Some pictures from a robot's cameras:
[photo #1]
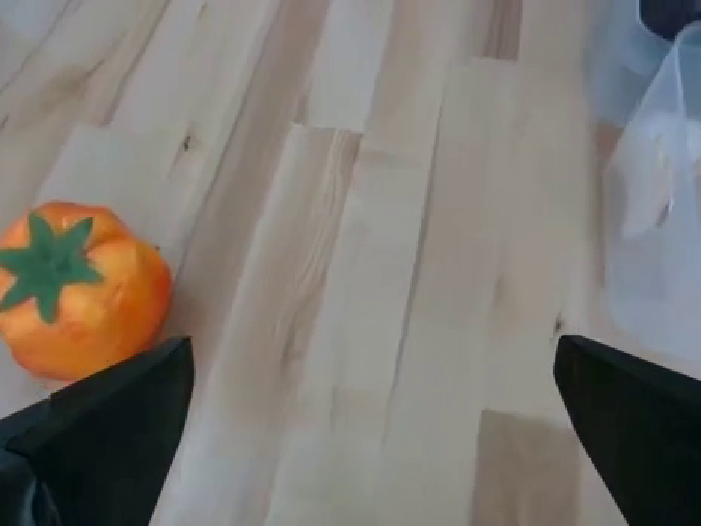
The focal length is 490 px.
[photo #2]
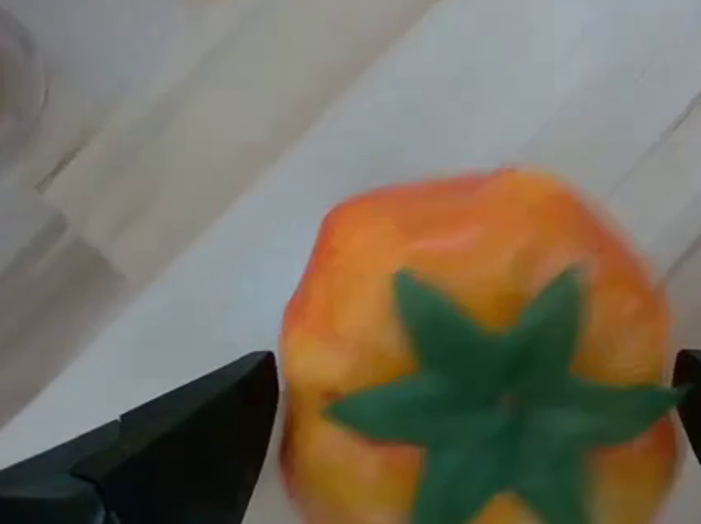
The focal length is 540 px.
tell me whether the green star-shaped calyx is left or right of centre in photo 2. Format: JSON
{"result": "right"}
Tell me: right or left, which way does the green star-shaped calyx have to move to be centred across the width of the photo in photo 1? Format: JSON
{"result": "right"}
